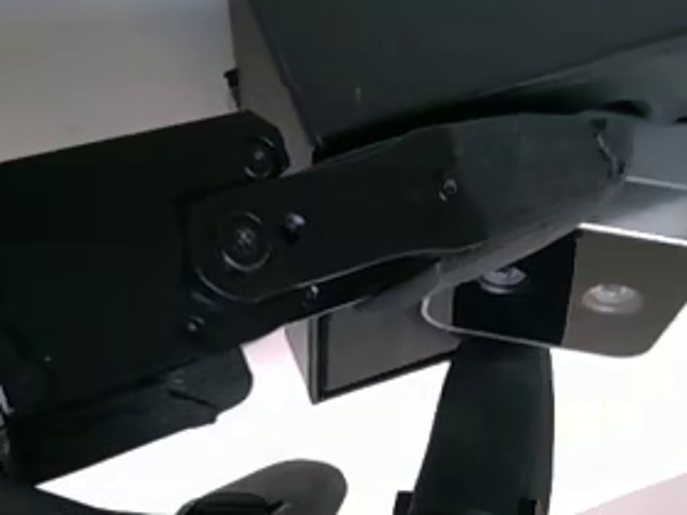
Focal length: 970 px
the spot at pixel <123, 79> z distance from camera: 0.154m
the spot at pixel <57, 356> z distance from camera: 0.085m
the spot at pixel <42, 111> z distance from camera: 0.153m
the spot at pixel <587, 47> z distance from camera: 0.126m
